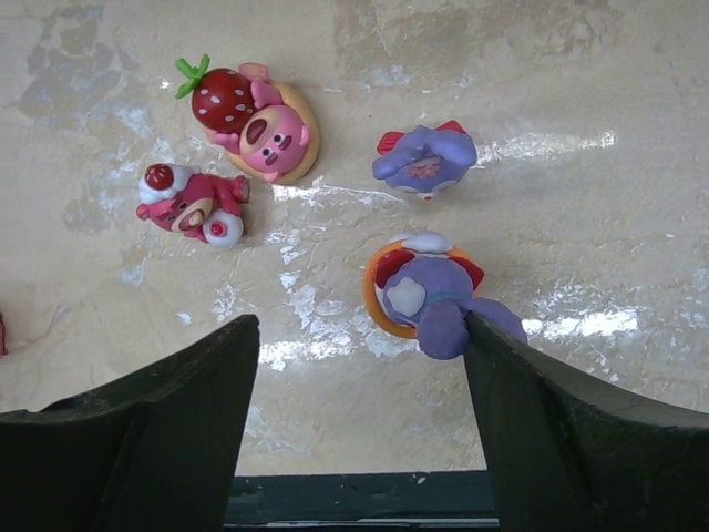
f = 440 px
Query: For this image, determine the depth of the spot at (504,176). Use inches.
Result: 9.0 in.
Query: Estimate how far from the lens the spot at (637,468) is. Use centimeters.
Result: 5.6 cm.
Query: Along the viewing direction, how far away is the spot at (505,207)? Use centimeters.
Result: 23.0 cm.
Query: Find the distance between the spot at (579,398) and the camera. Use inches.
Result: 3.1 in.
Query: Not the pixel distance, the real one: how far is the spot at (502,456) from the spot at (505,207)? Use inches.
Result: 5.9 in.
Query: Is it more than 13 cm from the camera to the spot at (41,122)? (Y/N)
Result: Y.
